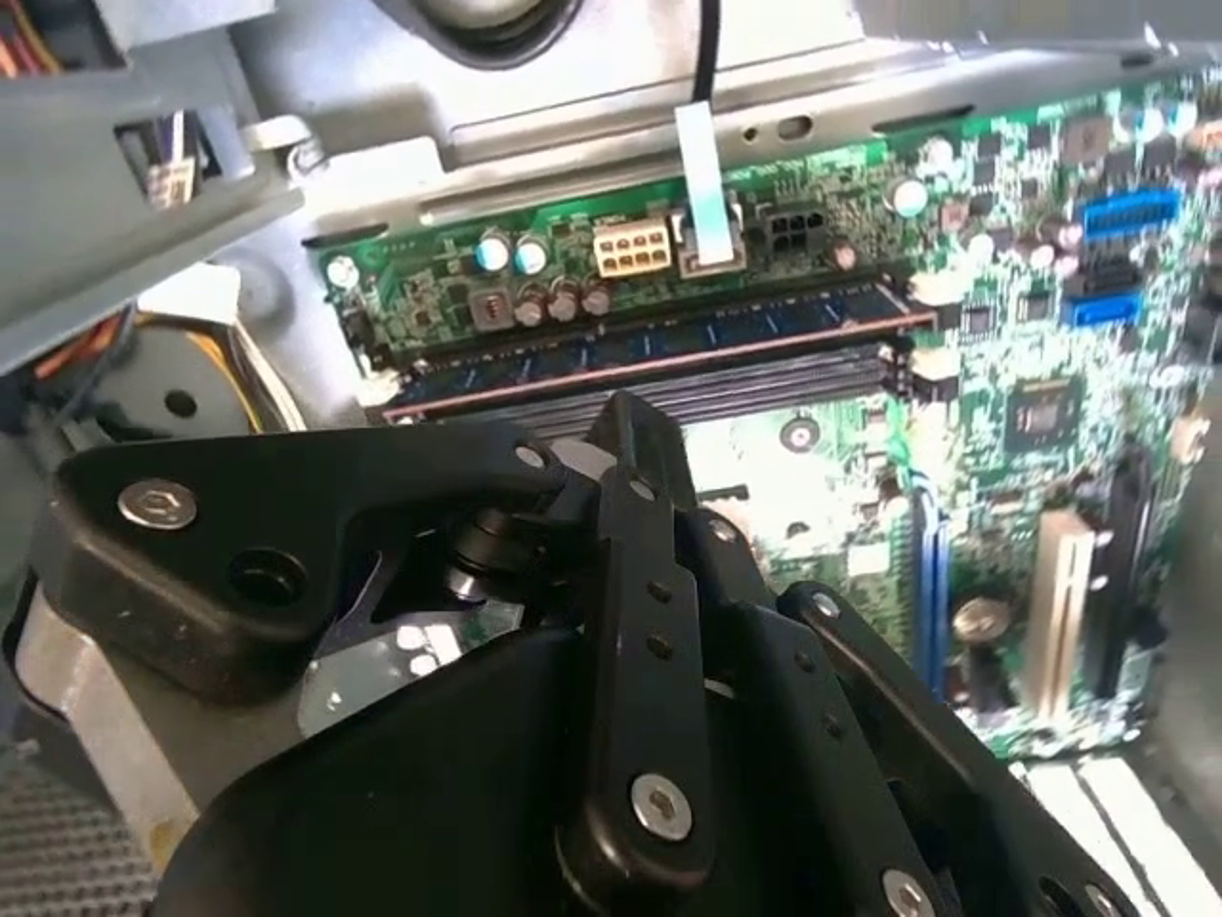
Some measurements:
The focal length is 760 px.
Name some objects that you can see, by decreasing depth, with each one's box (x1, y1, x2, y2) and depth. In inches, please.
1. green computer motherboard: [319, 71, 1222, 757]; 9.5 in
2. black cable with connector: [374, 0, 584, 71]; 7.3 in
3. black cable with connector: [693, 0, 722, 103]; 7.0 in

